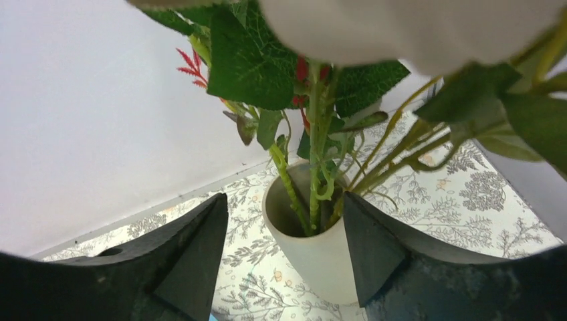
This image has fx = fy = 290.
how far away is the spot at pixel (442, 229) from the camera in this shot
The spot at pixel (442, 229) sits 0.379 m from the camera.

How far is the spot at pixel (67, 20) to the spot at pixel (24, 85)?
Between the spot at pixel (67, 20) and the spot at pixel (24, 85), the distance is 0.100 m.

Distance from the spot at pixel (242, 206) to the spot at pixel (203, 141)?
Taking depth into account, the spot at pixel (203, 141) and the spot at pixel (242, 206) are 0.124 m apart.

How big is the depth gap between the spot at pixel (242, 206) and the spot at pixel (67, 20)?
The depth of the spot at pixel (242, 206) minus the depth of the spot at pixel (67, 20) comes out to 0.206 m.

